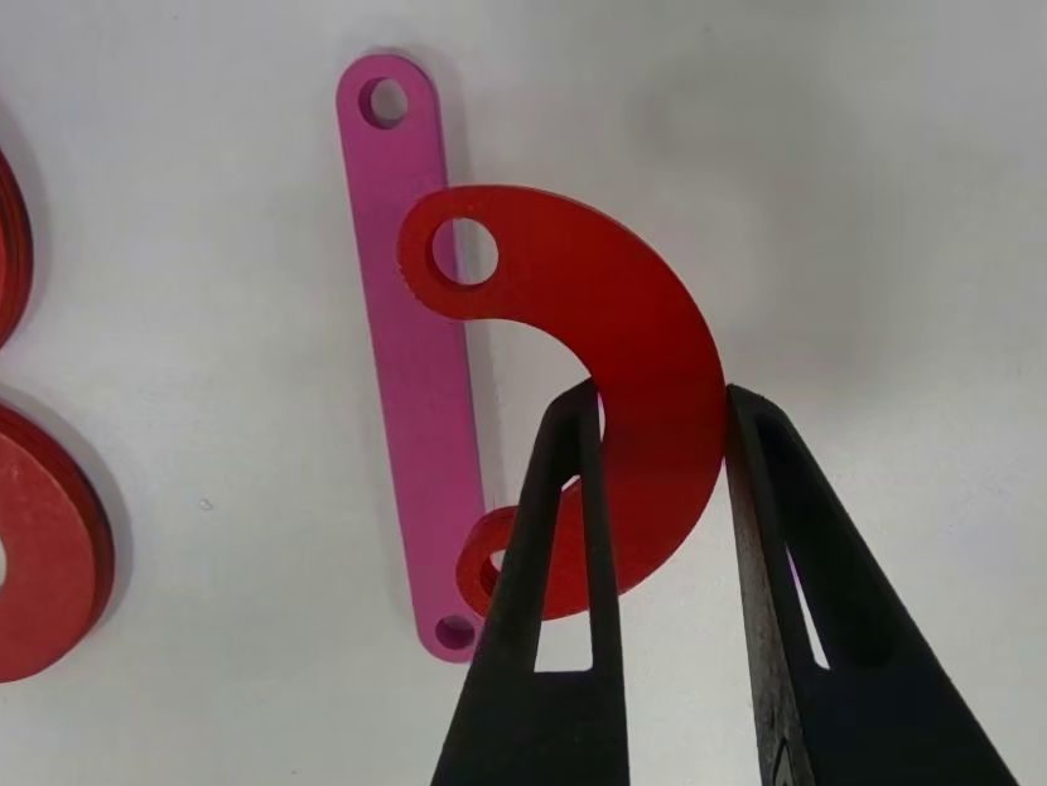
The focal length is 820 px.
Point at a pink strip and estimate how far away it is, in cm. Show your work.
Pixel: (414, 328)
Edges: (381, 53), (462, 662)
Span in the image = sqrt((462 - 381)**2 + (662 - 53)**2) = 614 px
Physical span ~ 12.9 cm
Distance = focal length * physical span / span in the image = 820 * 12.9 / 614 = 17.2 cm
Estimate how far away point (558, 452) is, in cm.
11.3
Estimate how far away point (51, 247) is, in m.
0.17
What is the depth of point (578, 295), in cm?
11.7
